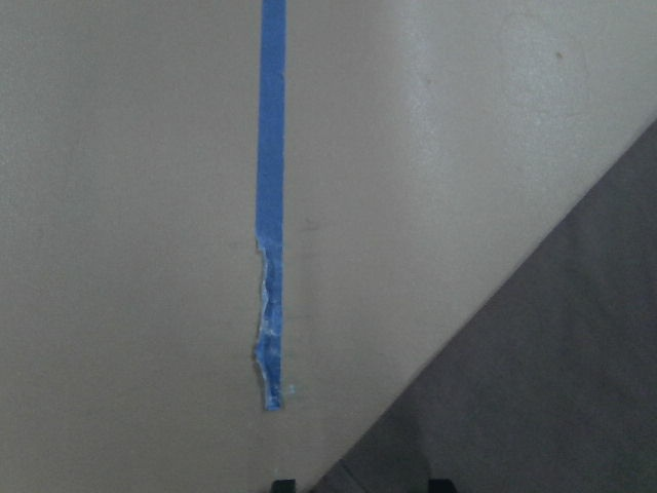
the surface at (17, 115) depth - 17.9 cm
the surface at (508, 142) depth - 19.2 cm
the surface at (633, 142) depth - 19.6 cm
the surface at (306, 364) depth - 16.5 cm
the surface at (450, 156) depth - 18.8 cm
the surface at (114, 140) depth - 17.9 cm
